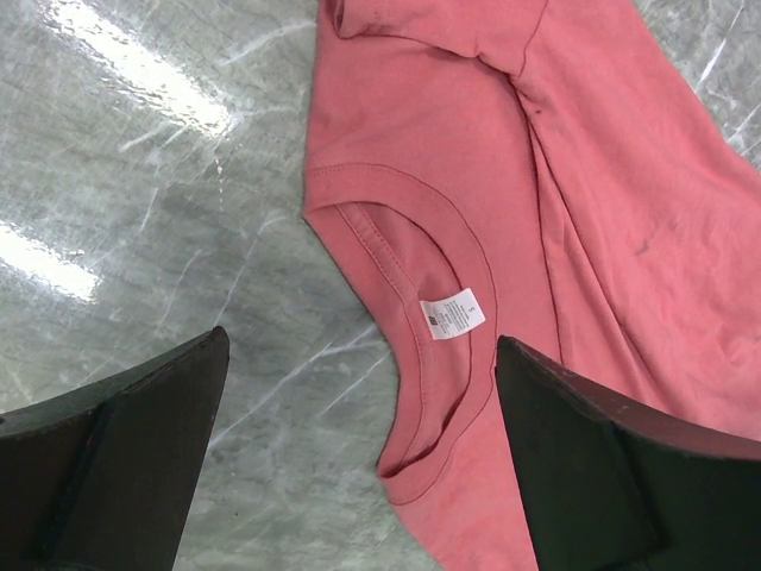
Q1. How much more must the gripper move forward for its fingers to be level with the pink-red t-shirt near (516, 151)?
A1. 151 mm

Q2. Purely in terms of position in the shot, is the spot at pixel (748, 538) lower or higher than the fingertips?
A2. lower

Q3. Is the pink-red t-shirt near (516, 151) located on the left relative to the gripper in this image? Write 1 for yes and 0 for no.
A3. 0

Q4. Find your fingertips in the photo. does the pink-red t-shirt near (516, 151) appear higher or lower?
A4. higher

